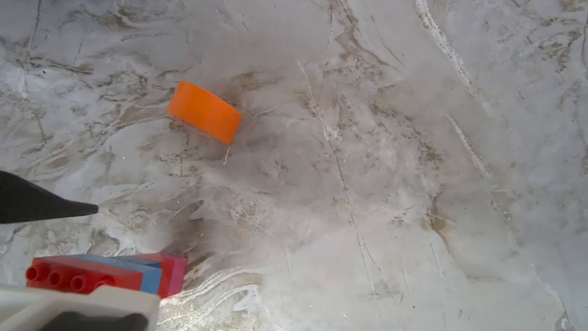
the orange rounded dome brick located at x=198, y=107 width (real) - 31mm
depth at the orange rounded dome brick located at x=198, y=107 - 249mm
